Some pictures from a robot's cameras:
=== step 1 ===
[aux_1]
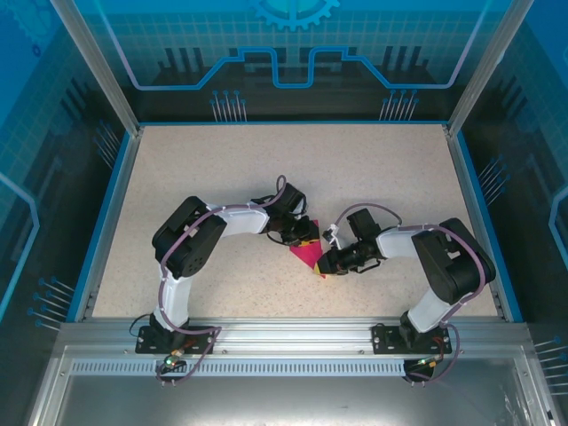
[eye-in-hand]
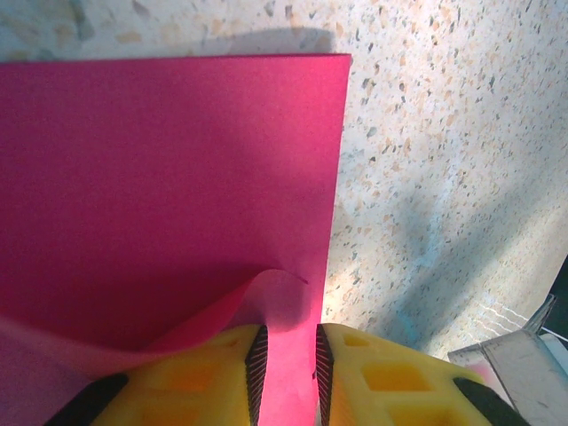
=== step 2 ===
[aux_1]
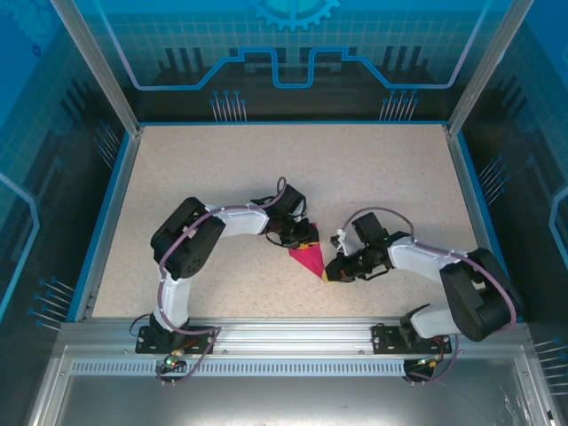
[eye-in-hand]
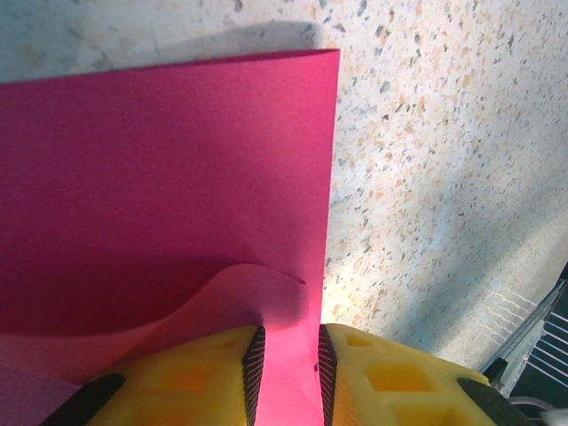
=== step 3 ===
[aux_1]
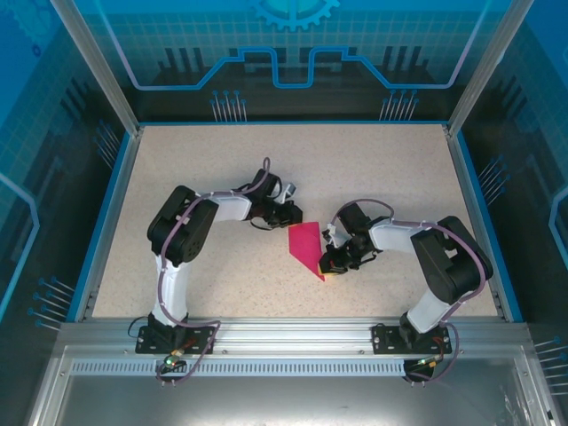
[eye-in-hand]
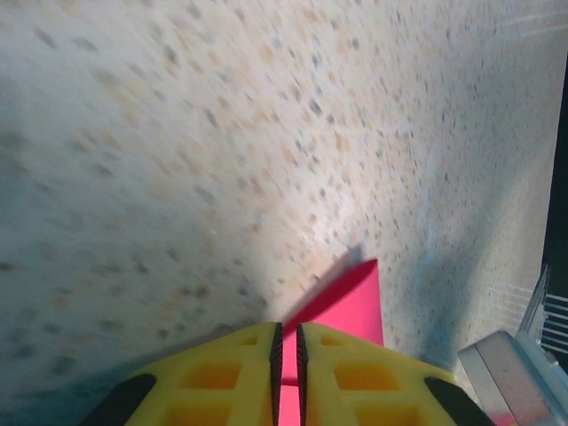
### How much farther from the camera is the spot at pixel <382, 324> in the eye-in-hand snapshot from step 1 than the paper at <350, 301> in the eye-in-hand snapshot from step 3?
2.6 centimeters.

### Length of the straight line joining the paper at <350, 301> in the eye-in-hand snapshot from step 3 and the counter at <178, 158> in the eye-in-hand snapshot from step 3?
7.6 centimeters.

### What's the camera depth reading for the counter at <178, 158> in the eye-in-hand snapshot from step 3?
7.1 centimeters.

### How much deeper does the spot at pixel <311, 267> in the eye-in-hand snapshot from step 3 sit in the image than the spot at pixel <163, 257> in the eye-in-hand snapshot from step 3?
3.7 centimeters.

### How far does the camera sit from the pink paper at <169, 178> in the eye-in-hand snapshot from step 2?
5.6 centimeters.

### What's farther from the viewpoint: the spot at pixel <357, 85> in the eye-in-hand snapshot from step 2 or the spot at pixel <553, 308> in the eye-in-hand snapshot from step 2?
The spot at pixel <553, 308> in the eye-in-hand snapshot from step 2.

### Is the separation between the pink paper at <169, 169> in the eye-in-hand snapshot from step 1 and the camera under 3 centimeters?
Nope.

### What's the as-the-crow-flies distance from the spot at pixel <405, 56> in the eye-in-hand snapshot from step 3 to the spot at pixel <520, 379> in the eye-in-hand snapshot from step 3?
13.3 centimeters.

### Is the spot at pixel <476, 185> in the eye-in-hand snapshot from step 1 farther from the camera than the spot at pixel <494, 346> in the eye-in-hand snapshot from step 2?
Nope.

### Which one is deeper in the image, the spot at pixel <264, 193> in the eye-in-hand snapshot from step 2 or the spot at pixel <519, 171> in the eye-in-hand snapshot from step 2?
The spot at pixel <519, 171> in the eye-in-hand snapshot from step 2.

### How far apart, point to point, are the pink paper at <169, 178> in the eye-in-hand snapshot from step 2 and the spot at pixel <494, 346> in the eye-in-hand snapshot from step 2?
40.1 centimeters.

